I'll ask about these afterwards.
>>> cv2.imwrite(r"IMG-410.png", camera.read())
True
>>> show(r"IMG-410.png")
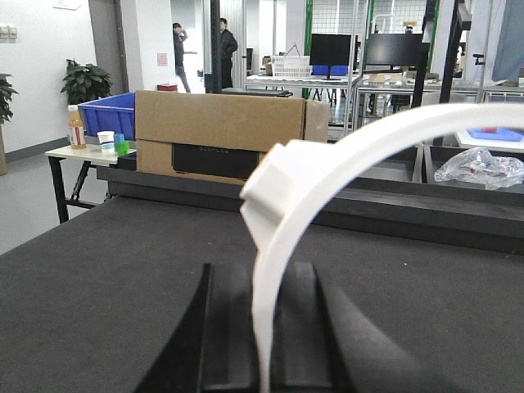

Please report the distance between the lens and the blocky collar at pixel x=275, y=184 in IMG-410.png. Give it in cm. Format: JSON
{"answer_cm": 9.4}
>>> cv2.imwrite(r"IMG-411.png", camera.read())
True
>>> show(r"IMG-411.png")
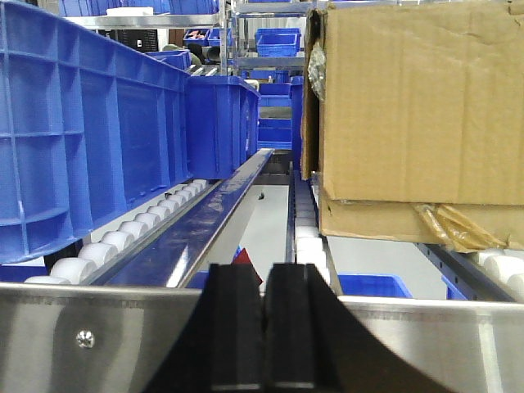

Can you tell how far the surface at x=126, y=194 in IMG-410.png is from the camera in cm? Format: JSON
{"answer_cm": 113.2}
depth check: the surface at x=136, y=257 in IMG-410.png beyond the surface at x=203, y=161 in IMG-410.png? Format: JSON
{"answer": false}
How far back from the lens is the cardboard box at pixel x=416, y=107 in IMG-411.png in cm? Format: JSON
{"answer_cm": 32.9}
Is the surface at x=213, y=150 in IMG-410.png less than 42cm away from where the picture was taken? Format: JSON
{"answer": false}
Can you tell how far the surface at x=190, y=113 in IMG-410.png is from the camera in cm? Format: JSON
{"answer_cm": 102.5}
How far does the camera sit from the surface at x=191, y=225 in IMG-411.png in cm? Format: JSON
{"answer_cm": 35.7}
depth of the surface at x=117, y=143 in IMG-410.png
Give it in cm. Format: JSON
{"answer_cm": 166.0}
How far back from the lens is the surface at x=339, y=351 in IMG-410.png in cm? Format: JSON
{"answer_cm": 7.4}
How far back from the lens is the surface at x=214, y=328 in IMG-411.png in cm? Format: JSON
{"answer_cm": 8.6}
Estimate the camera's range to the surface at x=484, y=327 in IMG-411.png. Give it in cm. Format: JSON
{"answer_cm": 17.4}
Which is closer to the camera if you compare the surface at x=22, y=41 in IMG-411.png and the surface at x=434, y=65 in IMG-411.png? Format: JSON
{"answer": "surface at x=22, y=41 in IMG-411.png"}
